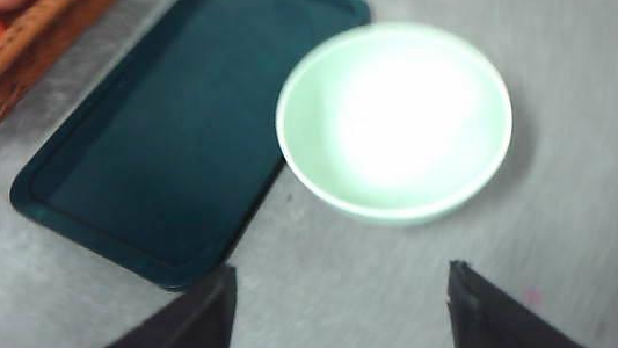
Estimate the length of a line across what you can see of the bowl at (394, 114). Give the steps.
Real size: about 13.5 cm
Edges: (276, 123), (510, 123)
Size in the image = 510 - 276 = 234 px
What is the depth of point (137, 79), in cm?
40.4
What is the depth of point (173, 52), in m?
0.416
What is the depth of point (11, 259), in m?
0.341
